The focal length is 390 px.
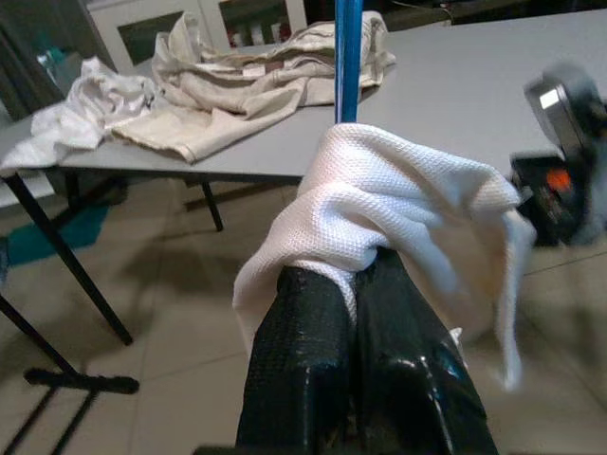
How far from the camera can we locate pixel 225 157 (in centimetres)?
54.2

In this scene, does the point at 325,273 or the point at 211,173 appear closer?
the point at 325,273

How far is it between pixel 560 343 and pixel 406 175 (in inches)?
43.97

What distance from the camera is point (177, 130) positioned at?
0.632 m

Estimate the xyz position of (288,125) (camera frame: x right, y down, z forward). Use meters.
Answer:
(-0.028, -0.164, 0.598)

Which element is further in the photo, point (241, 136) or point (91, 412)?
point (91, 412)

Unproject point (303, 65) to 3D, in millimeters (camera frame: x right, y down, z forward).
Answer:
(-5, -287, 663)

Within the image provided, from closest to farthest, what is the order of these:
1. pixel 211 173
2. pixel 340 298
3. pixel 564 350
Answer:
pixel 340 298 → pixel 211 173 → pixel 564 350

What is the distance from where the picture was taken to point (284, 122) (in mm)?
610

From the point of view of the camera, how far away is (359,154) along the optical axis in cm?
8.1

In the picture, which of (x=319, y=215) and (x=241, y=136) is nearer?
(x=319, y=215)

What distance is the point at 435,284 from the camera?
101mm

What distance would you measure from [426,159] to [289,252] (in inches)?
1.37

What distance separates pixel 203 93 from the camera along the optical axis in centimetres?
66.3

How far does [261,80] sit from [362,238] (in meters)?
0.642

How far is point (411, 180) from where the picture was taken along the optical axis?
84mm

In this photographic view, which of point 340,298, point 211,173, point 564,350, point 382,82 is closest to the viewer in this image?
point 340,298

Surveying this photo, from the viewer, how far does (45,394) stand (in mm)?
1054

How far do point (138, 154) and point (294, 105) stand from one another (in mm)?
261

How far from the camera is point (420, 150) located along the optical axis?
0.081 m

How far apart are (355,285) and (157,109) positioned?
0.749m

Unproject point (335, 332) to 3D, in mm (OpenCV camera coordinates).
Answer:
(5, 17, 63)

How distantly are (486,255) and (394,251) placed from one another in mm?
29
